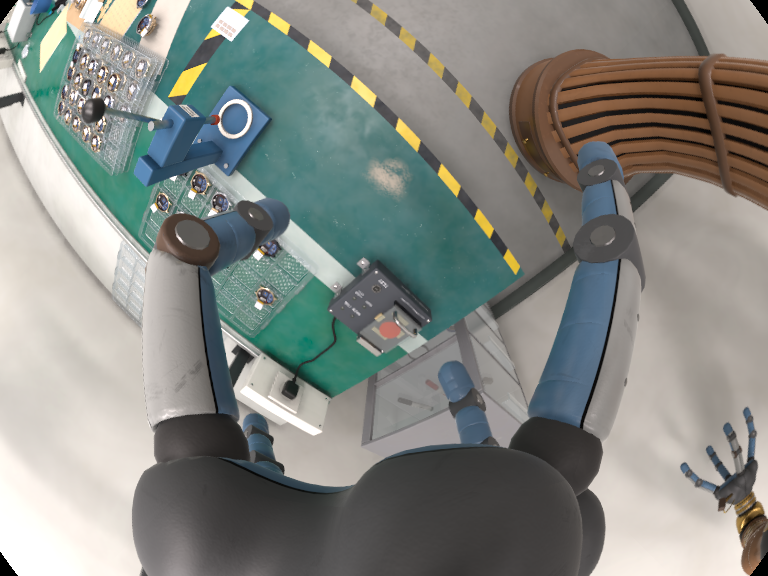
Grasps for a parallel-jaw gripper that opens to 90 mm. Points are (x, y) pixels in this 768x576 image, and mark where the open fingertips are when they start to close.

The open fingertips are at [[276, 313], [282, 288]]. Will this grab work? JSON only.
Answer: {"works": false, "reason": "slips"}

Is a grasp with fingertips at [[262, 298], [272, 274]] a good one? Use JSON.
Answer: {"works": false, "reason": "finger_hits_object"}

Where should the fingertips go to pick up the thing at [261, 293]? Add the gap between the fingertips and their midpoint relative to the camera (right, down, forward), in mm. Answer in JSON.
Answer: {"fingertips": [[251, 301], [282, 292]], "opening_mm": 90, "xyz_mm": [-260, 20, 583]}

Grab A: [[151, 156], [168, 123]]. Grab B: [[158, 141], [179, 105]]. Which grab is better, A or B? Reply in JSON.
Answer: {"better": "B", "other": "too_narrow"}

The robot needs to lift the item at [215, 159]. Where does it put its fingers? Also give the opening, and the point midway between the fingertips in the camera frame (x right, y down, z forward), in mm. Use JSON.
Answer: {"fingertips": [[146, 142], [173, 181]], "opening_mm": 81, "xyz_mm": [-310, -174, 272]}

